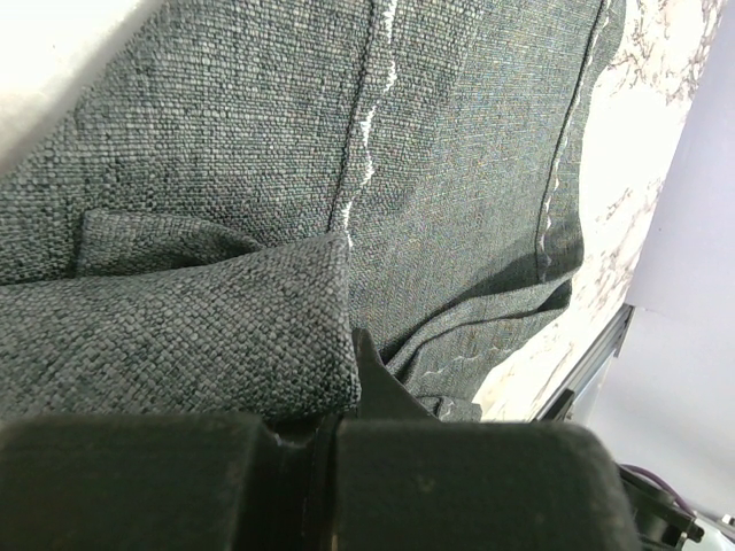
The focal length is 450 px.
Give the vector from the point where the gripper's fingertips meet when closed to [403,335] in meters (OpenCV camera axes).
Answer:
(0.020, 0.004, 0.036)

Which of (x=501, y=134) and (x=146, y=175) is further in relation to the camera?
(x=501, y=134)

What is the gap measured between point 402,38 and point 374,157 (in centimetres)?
3.4

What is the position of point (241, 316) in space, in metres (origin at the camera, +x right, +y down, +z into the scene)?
(-0.023, 0.006, 0.080)

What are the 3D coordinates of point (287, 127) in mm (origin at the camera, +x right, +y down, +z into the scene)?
(-20, -37, 110)

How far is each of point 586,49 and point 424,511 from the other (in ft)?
0.818

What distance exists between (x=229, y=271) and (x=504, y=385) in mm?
285

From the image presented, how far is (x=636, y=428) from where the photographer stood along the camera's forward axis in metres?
0.712

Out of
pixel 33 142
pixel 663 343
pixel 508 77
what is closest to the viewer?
pixel 33 142

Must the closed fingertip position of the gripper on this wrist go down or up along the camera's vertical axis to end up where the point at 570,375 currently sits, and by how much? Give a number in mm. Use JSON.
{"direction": "down", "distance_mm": 94}

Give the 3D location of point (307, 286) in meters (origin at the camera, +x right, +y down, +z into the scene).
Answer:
(-0.012, 0.001, 0.087)

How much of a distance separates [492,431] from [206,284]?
2.64 inches

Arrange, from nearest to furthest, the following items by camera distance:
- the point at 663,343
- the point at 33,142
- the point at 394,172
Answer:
the point at 33,142, the point at 394,172, the point at 663,343

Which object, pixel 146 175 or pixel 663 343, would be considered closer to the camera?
pixel 146 175

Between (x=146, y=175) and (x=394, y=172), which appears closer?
(x=146, y=175)

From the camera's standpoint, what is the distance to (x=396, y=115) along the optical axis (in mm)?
136

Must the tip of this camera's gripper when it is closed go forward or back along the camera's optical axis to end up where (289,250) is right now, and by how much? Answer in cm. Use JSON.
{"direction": "back", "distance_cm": 5.4}

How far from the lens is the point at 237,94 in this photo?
0.319ft

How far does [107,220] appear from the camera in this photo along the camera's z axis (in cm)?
8.5

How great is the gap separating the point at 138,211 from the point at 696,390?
75.6cm

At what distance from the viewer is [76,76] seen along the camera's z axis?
7.4 centimetres

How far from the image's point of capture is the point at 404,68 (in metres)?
0.131

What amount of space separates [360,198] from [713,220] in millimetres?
574

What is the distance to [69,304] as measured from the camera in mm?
78

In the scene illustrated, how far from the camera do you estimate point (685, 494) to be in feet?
2.273

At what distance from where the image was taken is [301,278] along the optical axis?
0.088 meters

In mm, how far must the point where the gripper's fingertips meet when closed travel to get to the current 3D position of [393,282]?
29
